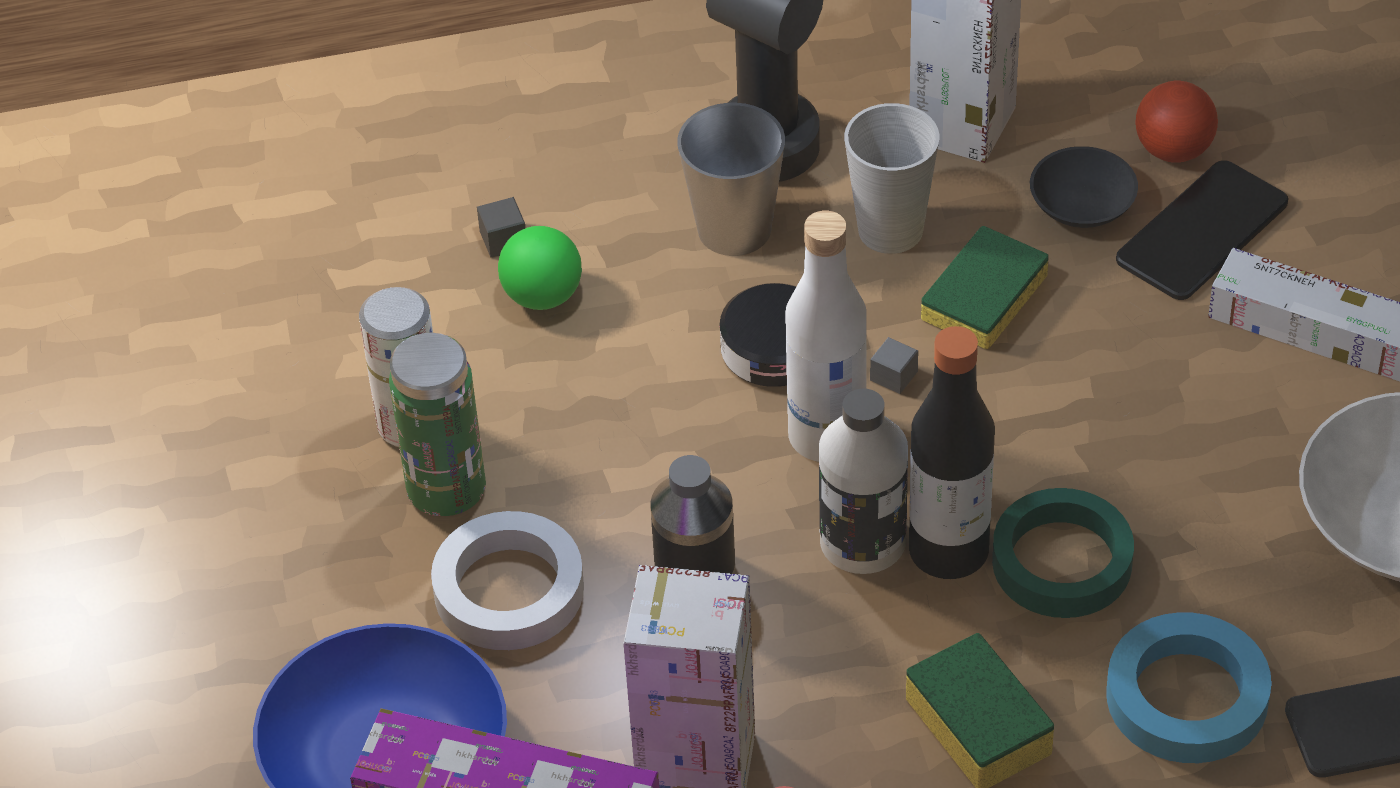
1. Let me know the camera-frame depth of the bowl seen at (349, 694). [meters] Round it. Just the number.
2.4
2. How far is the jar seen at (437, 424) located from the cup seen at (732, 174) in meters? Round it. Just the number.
0.4
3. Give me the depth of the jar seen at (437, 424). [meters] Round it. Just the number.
2.5
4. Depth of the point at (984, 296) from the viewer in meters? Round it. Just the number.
2.7
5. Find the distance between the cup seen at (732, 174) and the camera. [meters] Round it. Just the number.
2.7
